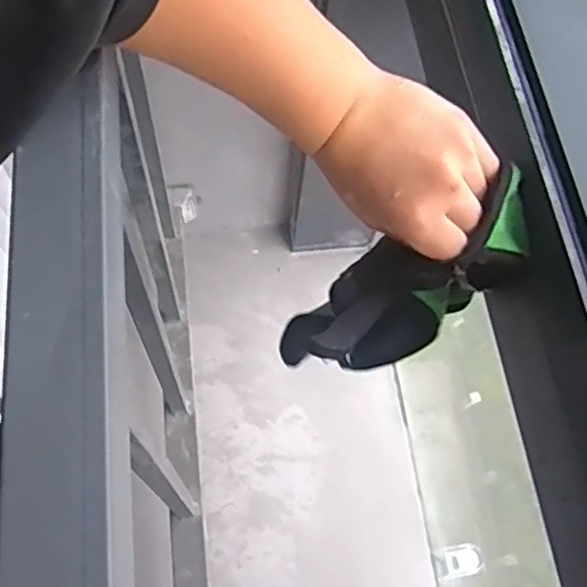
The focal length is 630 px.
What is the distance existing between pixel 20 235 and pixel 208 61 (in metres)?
0.121

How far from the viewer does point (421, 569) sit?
854 millimetres

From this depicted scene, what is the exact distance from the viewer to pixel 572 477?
369mm

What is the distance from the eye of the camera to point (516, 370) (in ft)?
1.368

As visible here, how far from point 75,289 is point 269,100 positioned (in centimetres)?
14.7

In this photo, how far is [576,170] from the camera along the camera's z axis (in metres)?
0.378

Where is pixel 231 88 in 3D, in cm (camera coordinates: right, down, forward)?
(-3.2, -10.3, 32.2)

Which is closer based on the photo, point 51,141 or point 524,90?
point 51,141

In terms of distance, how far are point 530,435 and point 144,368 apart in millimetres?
556

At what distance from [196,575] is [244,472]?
203 millimetres

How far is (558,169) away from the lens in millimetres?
378

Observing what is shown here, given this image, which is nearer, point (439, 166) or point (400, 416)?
point (439, 166)

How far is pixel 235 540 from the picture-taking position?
86.8cm

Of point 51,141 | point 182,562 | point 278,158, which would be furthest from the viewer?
point 278,158

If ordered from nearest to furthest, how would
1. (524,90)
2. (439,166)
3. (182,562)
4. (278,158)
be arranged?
1. (439,166)
2. (524,90)
3. (182,562)
4. (278,158)

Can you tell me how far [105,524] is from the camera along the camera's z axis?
214 mm

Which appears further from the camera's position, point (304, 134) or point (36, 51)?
point (304, 134)

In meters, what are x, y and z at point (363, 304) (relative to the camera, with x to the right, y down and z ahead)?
(0.049, 0.008, 0.446)

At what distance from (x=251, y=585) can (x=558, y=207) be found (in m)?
0.692

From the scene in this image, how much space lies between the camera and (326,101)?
33.9 centimetres

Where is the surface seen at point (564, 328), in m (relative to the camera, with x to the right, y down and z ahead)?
(0.171, 0.022, 0.407)

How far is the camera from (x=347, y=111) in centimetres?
34.9

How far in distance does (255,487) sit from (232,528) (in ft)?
0.212
